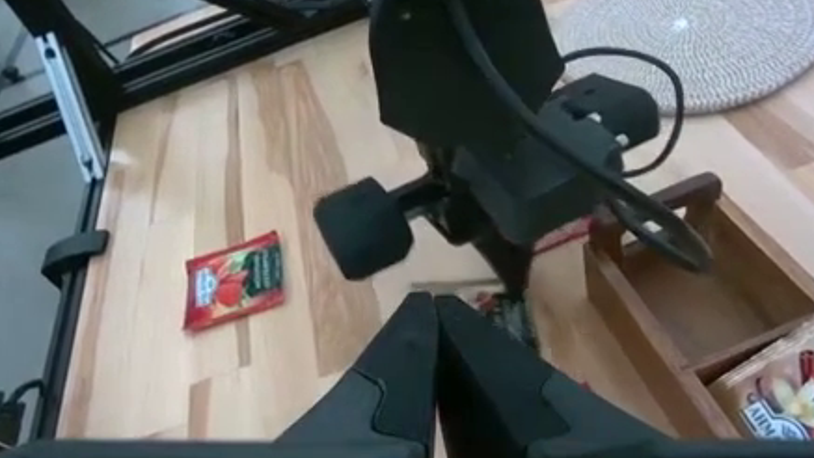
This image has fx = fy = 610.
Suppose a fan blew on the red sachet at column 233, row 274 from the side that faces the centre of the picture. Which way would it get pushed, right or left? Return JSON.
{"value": "left"}
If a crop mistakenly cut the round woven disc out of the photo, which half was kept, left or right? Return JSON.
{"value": "left"}
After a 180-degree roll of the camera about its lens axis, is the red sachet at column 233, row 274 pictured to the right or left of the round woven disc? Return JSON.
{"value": "right"}
